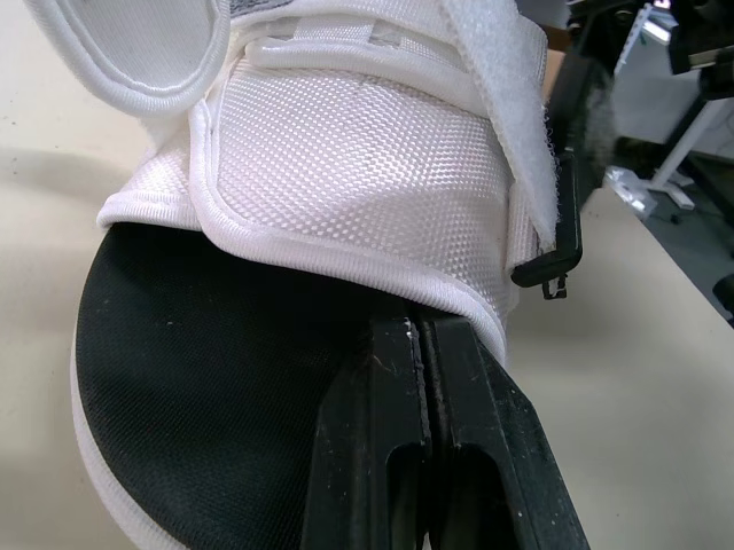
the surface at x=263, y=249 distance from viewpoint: 8.3 centimeters
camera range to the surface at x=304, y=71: 10.9 centimeters
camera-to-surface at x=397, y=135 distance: 9.5 centimeters
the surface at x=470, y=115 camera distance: 10.3 centimeters
